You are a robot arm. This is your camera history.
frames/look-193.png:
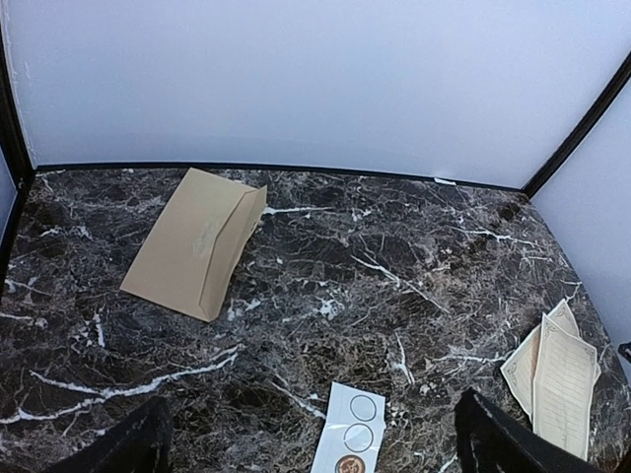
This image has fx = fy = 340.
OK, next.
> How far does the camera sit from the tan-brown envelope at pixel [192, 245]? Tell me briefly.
Somewhere near 39.7 cm.
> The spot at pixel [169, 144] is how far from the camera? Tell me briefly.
47.1 cm, roughly.
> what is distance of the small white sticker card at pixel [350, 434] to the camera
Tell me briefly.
Maybe 31.0 cm.
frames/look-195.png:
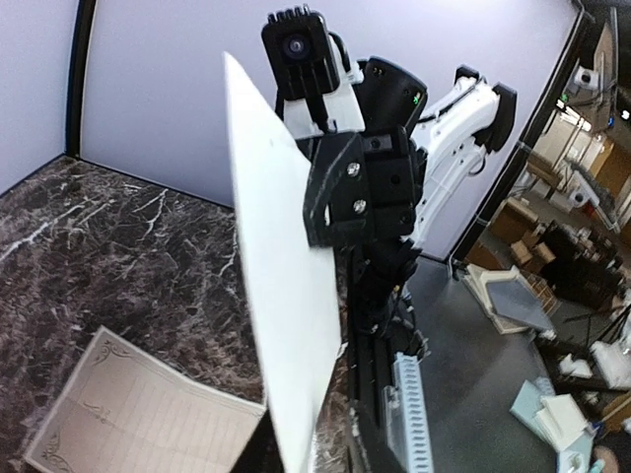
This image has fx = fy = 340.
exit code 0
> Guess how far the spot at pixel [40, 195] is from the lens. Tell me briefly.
Roughly 51.6 cm from the viewpoint.
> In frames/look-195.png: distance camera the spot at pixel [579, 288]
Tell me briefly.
That's 266.5 cm.
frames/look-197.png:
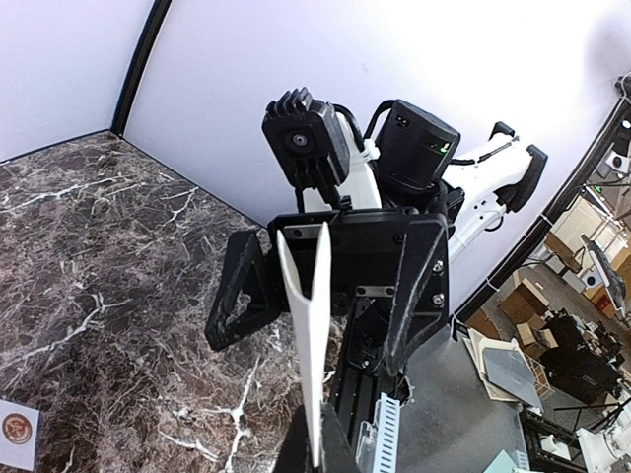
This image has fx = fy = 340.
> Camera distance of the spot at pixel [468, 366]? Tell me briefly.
It's 68.8 cm away.
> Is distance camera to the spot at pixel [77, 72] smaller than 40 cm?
No
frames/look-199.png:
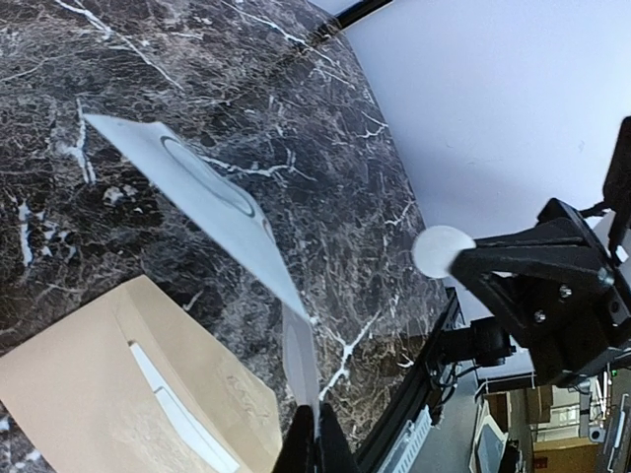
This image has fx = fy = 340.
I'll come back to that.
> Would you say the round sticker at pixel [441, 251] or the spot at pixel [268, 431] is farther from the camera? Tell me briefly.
The spot at pixel [268, 431] is more distant.
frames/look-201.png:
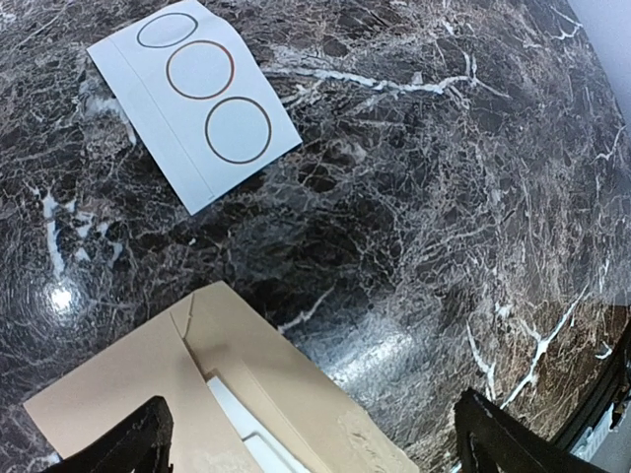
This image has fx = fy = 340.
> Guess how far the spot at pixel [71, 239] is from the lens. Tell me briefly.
It's about 12.8 cm away.
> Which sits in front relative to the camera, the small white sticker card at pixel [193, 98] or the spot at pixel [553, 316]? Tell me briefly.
The small white sticker card at pixel [193, 98].
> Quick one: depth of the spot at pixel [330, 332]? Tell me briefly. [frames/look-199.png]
Somewhere near 35.6 cm.
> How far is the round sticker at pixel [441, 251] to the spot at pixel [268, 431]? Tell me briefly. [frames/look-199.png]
Just about 17.4 cm.
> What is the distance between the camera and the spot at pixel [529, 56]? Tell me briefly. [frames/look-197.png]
Roughly 51.1 cm.
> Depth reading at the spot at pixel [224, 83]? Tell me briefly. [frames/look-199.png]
It's roughly 32.8 cm from the lens.
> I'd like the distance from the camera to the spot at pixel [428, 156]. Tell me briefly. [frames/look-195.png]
Roughly 33.4 cm.
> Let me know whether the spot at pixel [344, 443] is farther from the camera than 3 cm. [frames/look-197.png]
Yes
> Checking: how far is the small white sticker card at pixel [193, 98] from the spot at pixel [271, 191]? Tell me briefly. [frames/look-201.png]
I get 5.8 cm.
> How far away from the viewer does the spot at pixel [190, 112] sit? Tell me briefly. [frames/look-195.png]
Close to 66.5 cm.
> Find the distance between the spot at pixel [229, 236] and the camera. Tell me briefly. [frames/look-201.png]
Depth: 15.2 cm.
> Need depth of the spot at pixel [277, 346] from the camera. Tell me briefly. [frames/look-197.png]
Depth: 48.6 cm.
